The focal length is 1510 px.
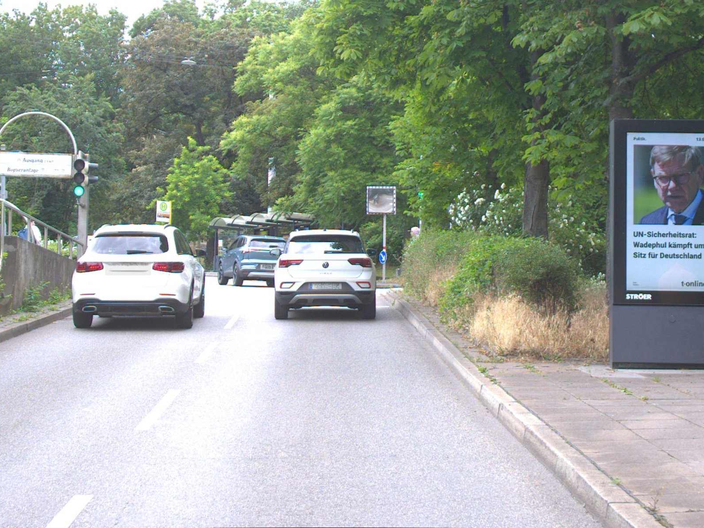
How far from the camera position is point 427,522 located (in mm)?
8222

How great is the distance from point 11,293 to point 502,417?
37.0 feet

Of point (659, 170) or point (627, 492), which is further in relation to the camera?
point (659, 170)

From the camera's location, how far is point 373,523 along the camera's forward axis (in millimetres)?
8168

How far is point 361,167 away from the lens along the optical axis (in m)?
56.3

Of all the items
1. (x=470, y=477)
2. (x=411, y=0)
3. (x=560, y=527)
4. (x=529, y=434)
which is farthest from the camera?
(x=411, y=0)

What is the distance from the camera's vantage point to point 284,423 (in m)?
12.5

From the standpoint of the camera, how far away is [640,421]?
11.5 metres

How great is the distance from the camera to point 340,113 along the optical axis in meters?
54.5

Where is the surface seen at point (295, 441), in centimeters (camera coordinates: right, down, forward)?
(-42, 133, 1141)

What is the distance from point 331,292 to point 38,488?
15.8 m

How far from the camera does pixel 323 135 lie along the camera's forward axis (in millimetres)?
61428

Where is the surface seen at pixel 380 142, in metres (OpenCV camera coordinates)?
(1.09, -4.58, 57.34)

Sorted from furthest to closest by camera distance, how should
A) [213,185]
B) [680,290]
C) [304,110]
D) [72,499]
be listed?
1. [213,185]
2. [304,110]
3. [680,290]
4. [72,499]

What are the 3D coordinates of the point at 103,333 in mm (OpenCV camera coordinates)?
(-3747, 1041, 22648)

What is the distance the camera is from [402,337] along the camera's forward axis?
22476mm

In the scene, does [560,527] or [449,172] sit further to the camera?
[449,172]

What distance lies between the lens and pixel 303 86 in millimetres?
55705

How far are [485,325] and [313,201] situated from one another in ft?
139

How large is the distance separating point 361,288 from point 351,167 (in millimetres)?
31452

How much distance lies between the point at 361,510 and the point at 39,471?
8.03ft

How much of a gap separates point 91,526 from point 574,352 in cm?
965
